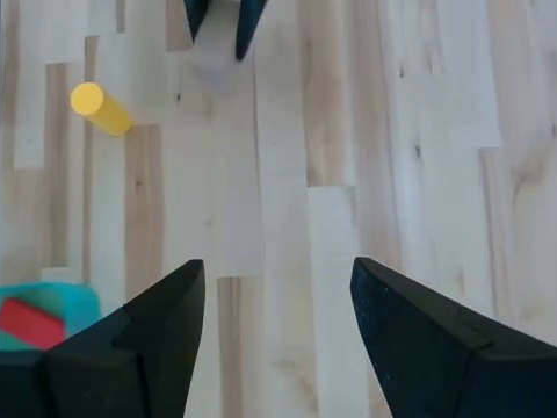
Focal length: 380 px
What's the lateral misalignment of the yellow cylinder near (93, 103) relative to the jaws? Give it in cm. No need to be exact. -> left by 14
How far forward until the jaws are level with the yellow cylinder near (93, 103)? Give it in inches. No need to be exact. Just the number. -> 9
